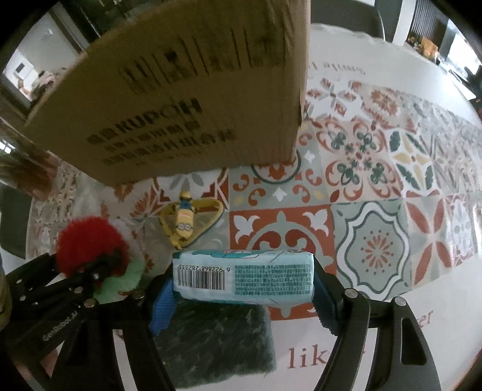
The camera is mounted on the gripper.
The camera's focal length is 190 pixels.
(1) For a 0.9 inches opening, is the small yellow toy @ [184, 234] narrow enough? Write 1 for yes and 0 for no.
Solution: 0
(2) Quick one: depth of the box @ [195, 86]? I need it in inches. Just the number.
Solution: 3.2
